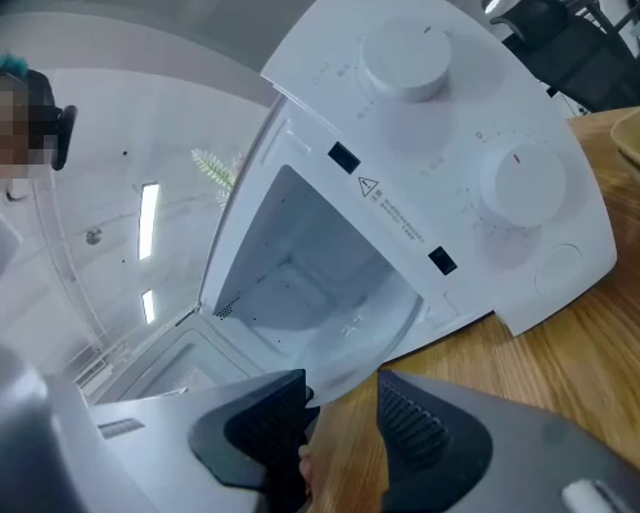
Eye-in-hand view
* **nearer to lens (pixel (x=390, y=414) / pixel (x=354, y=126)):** Pixel (x=390, y=414)
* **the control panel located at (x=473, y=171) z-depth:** 2.8 inches
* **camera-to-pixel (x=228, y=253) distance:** 8.4 inches
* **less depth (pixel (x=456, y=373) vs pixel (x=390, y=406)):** Pixel (x=390, y=406)
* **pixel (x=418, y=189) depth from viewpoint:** 3.5 inches
